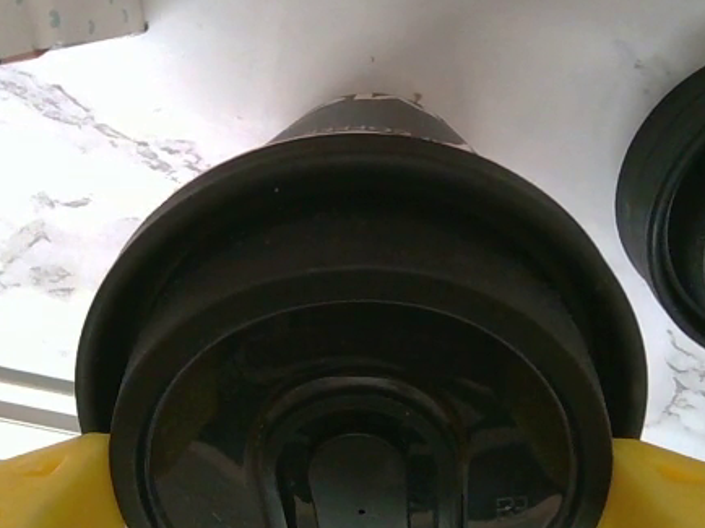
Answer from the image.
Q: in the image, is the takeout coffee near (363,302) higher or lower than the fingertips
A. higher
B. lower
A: A
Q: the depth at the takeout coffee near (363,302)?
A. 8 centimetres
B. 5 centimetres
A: A
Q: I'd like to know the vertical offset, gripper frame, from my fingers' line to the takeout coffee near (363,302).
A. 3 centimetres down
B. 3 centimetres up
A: B
